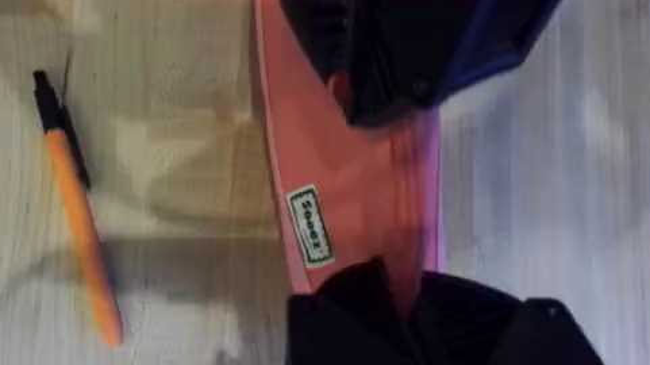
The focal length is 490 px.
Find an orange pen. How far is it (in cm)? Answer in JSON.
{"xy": [62, 146], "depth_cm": 24.9}
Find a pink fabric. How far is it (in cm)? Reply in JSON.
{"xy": [369, 168], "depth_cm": 19.2}
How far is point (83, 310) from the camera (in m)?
0.249
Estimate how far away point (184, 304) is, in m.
0.255
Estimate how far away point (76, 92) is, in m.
0.261
